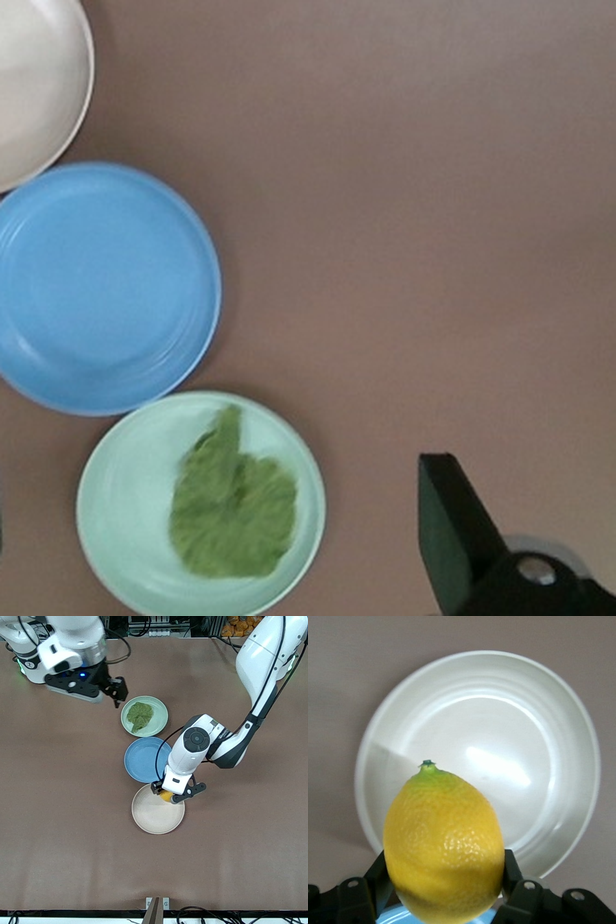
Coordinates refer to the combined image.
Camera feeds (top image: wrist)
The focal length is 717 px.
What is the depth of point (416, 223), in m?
0.58
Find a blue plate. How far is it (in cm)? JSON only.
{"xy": [95, 290], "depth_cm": 57.1}
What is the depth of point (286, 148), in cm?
57.0
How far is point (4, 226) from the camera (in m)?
0.56
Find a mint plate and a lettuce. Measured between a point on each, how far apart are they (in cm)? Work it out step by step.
Mint plate: at (117, 542), depth: about 57.1 cm
Lettuce: at (231, 509), depth: about 56.7 cm
Offset across the image: about 9.7 cm
Depth offset = 57.1 - 56.7 = 0.4 cm
Total distance = sqrt(offset across the image^2 + depth offset^2) = sqrt(9.7^2 + 0.4^2) = 9.7 cm
